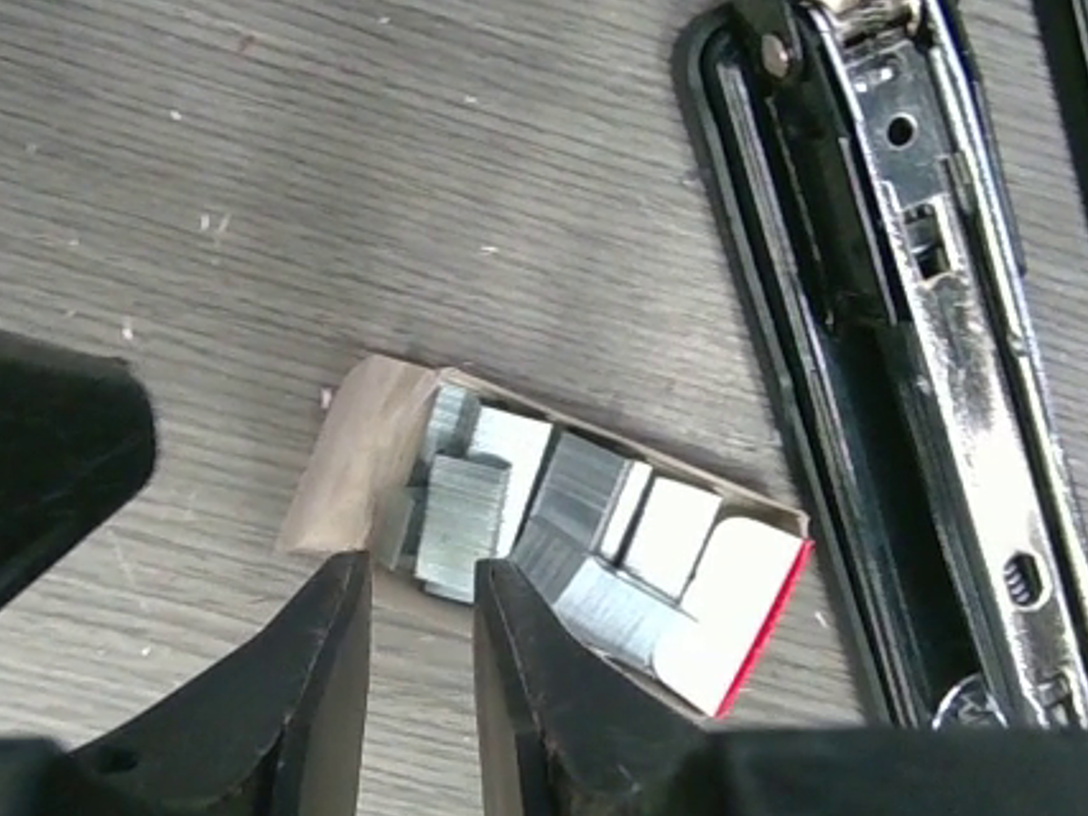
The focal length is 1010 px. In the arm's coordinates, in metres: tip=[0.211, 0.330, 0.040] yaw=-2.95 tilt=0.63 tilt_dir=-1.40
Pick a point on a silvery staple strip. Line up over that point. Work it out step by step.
Silvery staple strip: at (467, 485)
Going straight down, the gripper lands at: (420, 547)
Error right in the image ≈ 0.007 m
Error up in the image ≈ 0.010 m
Image right, in the arm's axes = (cos(yaw), sin(yaw)) = (cos(-2.95), sin(-2.95)) = (-0.982, -0.190)
Image up, in the arm's axes = (-sin(yaw), cos(yaw)) = (0.190, -0.982)
Move = error right × image right + error up × image up = 0.007 × (-0.982, -0.190) + 0.010 × (0.190, -0.982) = (-0.005, -0.011) m
Target = tip + move = (0.211, 0.330) + (-0.005, -0.011) = (0.206, 0.319) m
Distance to move = √((-0.005)² + (-0.011)²) = 0.012 m
Lined up before moving (within 0.02 m)? 0.012 < 0.02, so yes
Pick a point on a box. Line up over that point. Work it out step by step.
Box: at (378, 462)
Going straight down, the gripper lands at: (420, 547)
Error right in the image ≈ -0.008 m
Error up in the image ≈ 0.014 m
Image right, in the arm's axes = (cos(yaw), sin(yaw)) = (cos(-2.95), sin(-2.95)) = (-0.982, -0.190)
Image up, in the arm's axes = (-sin(yaw), cos(yaw)) = (0.190, -0.982)
Move = error right × image right + error up × image up = -0.008 × (-0.982, -0.190) + 0.014 × (0.190, -0.982) = (0.011, -0.012) m
Target = tip + move = (0.211, 0.330) + (0.011, -0.012) = (0.222, 0.318) m
Distance to move = √(0.011² + (-0.012)²) = 0.016 m
Lined up before moving (within 0.02 m)? 0.016 < 0.02, so yes
